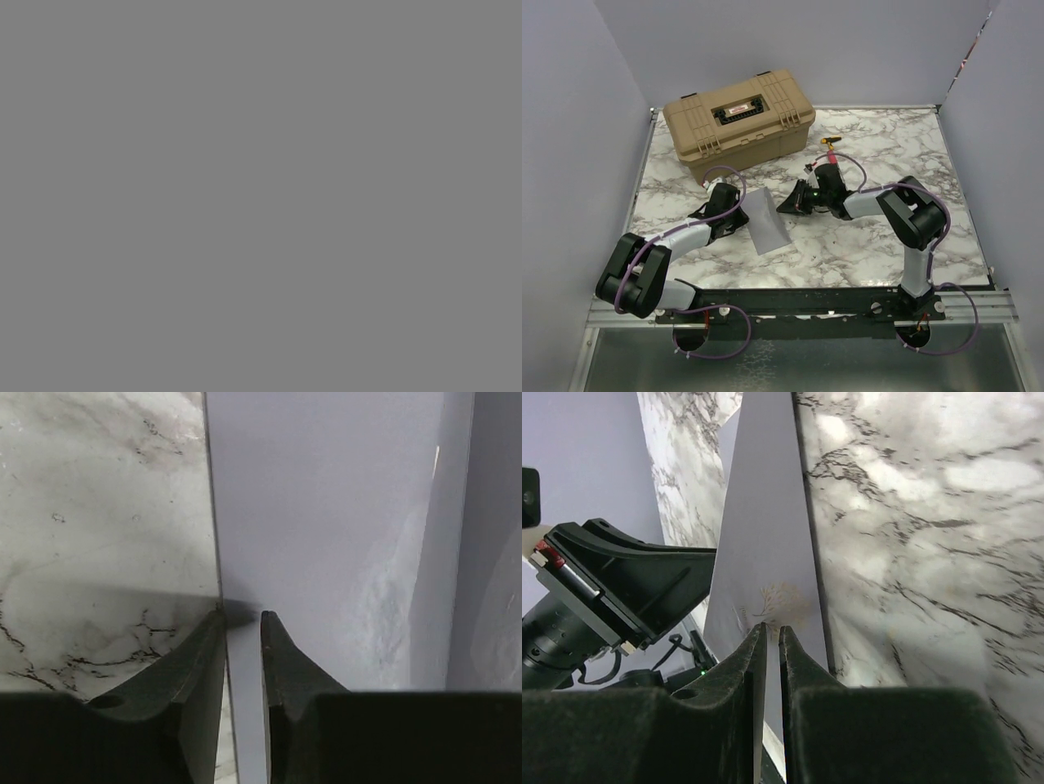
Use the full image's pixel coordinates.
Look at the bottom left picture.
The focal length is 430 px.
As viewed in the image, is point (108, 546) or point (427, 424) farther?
point (427, 424)

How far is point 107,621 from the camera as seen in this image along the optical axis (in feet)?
0.448

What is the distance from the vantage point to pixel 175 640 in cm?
14.9

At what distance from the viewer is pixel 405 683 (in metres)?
0.202

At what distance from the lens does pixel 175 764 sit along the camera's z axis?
0.215 feet

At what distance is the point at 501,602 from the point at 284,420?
121 mm

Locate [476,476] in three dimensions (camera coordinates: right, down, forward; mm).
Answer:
(90, -46, 177)

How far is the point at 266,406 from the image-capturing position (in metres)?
0.136

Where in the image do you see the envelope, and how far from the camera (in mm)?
(335, 495), 156 mm

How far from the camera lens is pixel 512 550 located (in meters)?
0.176

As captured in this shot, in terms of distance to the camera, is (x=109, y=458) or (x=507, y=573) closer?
(x=109, y=458)

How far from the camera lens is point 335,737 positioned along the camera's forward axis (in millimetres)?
32

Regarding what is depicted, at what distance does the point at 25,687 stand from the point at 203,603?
6.0 cm

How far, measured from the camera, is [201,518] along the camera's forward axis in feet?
0.456

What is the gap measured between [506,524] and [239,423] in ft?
0.387

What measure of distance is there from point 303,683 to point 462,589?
0.138m

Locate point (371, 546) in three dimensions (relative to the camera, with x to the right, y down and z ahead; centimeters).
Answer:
(4.4, -1.6, 17.0)

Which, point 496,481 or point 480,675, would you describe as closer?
point 496,481
